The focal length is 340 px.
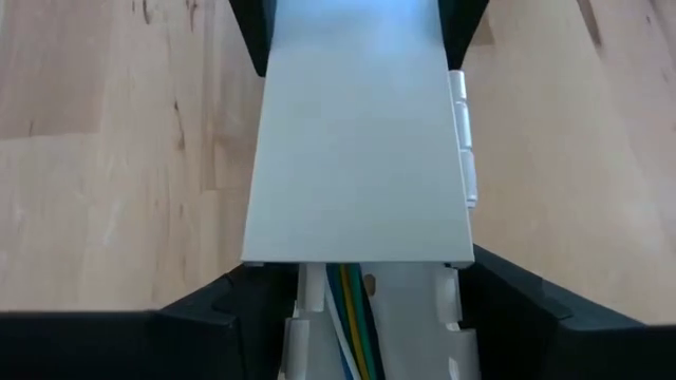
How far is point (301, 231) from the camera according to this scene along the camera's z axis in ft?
0.25

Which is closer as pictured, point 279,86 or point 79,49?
point 279,86

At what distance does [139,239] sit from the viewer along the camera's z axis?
12.8 centimetres

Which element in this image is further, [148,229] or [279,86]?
[148,229]

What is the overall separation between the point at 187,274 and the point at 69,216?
54 mm

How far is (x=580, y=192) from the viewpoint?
129 millimetres

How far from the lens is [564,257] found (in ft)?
0.40

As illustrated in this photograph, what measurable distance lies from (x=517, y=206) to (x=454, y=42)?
0.216ft

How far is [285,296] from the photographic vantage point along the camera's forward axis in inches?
2.92

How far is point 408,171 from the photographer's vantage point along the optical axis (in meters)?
0.08

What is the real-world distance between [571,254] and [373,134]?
0.09 meters

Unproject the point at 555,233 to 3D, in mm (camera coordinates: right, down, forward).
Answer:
(79, 15, 125)

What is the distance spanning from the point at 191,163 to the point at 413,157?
3.70 inches

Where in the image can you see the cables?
[349,306]

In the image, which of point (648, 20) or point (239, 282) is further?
point (648, 20)

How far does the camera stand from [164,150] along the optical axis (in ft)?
0.45

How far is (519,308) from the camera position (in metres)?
0.07

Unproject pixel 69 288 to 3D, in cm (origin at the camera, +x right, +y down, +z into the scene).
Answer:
(-9.9, 3.5, 12.3)
